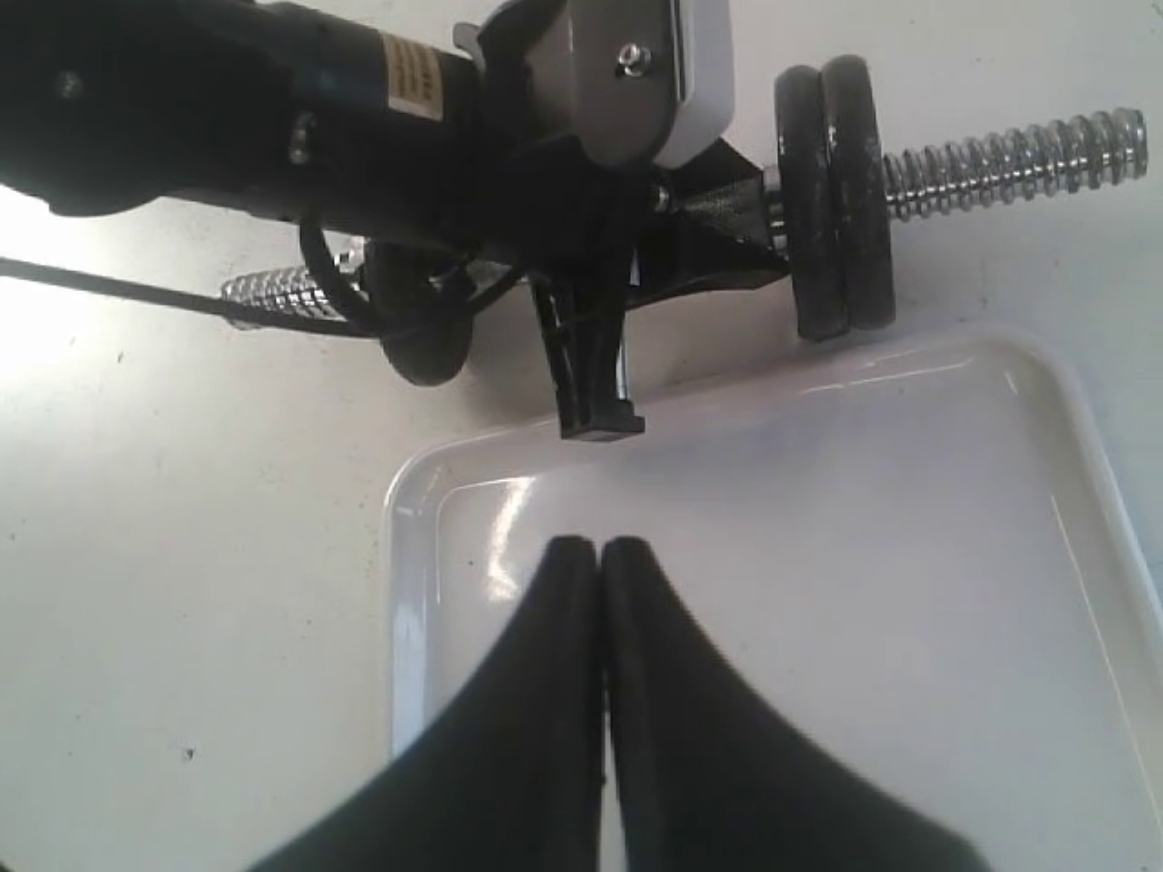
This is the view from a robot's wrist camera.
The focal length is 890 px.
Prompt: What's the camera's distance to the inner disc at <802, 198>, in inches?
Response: Maybe 10.9 inches.

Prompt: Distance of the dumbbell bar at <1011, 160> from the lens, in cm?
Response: About 28.8 centimeters from the camera.

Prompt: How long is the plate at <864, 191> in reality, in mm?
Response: close to 86 millimeters

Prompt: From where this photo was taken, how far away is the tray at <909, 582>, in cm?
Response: Its depth is about 30.3 centimeters.

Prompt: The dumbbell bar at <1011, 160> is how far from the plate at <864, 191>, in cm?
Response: It comes to 5.7 centimeters.

